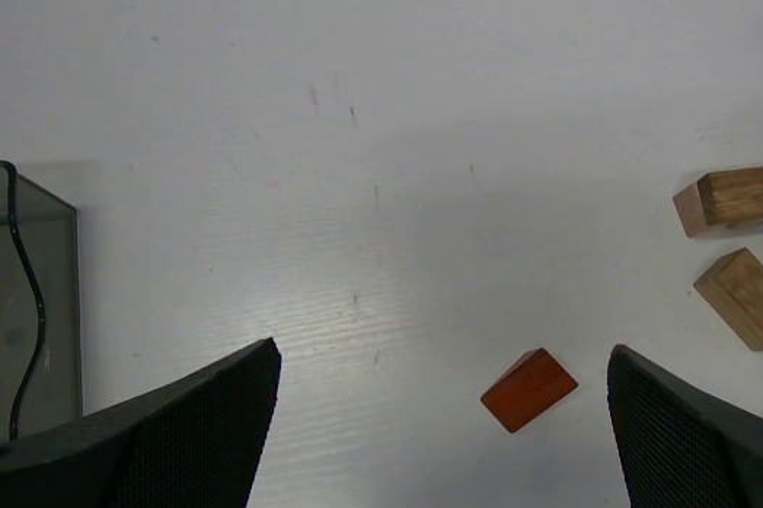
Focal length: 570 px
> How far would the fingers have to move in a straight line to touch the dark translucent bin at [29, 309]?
Approx. 30.7cm.
